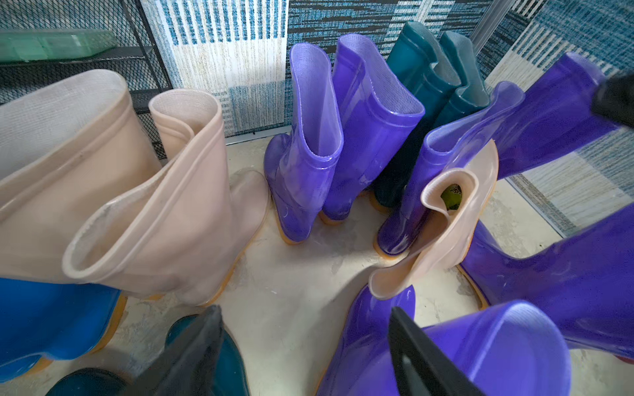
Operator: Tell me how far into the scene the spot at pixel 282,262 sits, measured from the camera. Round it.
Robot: approximately 16in
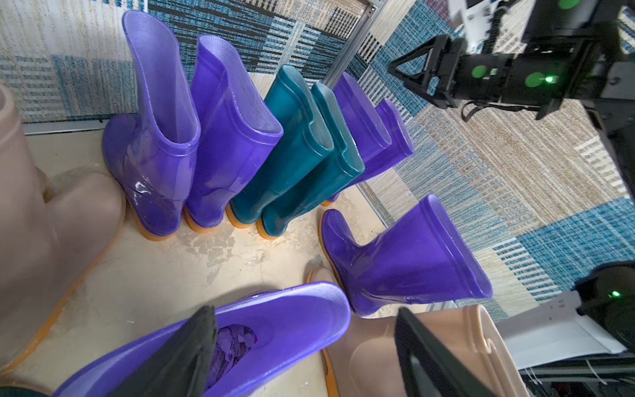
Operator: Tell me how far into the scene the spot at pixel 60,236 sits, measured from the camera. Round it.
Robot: approximately 11in
